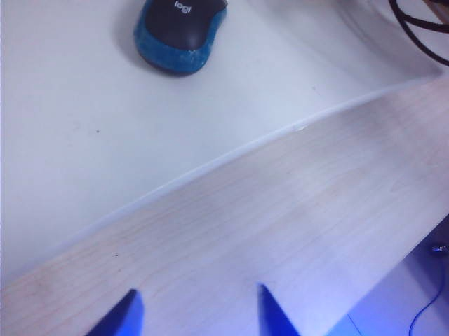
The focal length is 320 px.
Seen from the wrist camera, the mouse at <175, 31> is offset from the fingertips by 2.9 centimetres to the left.
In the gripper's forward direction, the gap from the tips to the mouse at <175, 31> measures 16.9 centimetres.
